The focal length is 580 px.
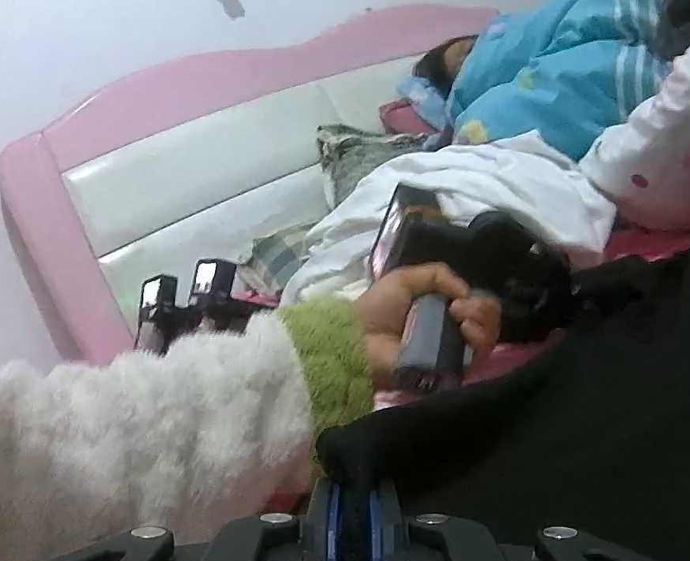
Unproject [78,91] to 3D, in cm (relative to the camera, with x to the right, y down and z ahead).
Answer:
(-62.3, -46.1, 124.7)

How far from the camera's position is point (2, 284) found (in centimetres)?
116.2

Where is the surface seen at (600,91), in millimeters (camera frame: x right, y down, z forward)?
(378, -293, 798)

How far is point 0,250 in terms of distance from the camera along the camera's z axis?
1.165m

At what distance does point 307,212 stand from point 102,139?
1.675 feet

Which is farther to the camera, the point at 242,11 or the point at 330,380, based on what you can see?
the point at 242,11

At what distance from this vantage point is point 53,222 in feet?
3.925

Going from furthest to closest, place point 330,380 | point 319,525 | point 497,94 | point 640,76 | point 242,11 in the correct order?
point 242,11 → point 497,94 → point 640,76 → point 330,380 → point 319,525

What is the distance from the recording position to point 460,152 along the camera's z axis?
783 millimetres

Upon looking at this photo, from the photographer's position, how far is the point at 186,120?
1.318 m

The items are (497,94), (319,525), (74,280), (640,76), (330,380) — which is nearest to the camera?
(319,525)

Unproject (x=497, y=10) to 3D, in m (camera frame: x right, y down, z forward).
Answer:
(0.479, -0.880, 1.721)

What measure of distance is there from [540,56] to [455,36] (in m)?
0.799

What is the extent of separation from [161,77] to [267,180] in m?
0.369

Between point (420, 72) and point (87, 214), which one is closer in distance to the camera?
point (87, 214)

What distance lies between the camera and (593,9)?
804mm

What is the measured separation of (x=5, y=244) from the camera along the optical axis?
117.1 centimetres

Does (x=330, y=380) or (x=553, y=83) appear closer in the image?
(x=330, y=380)

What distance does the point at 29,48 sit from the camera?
119.1 cm

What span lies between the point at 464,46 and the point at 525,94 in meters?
0.710

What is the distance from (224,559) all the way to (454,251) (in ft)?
1.190

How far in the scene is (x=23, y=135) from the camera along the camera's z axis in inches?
46.88

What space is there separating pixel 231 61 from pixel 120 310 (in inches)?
26.12
